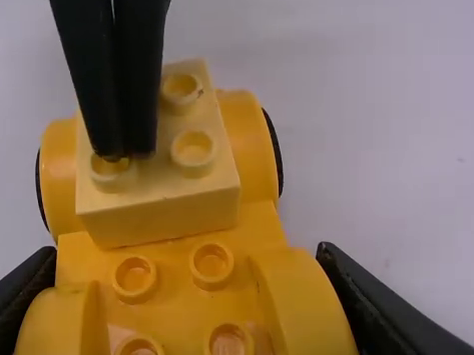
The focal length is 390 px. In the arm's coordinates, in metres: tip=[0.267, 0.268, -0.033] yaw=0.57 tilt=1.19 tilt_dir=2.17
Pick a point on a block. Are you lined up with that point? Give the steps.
Block: at (178, 193)
Spot straight below the gripper: (186, 267)
Error right in the picture ~ 0.001 m
Error up in the picture ~ 0.003 m
Picture right, in the arm's axes = (cos(yaw), sin(yaw)) = (cos(0.57), sin(0.57)) = (0.842, 0.540)
Picture up, in the arm's axes = (-sin(yaw), cos(yaw)) = (-0.540, 0.842)
Move = error right * picture right + error up * picture up = 0.001 * (0.842, 0.540) + 0.003 * (-0.540, 0.842) = (-0.001, 0.003) m
Goal = tip + move = (0.267, 0.268) + (-0.001, 0.003) = (0.266, 0.271) m
Distance to move = sqrt((-0.001)**2 + 0.003**2) = 0.003 m
Lined up (within 0.02 m)? 0.003 < 0.02, so yes
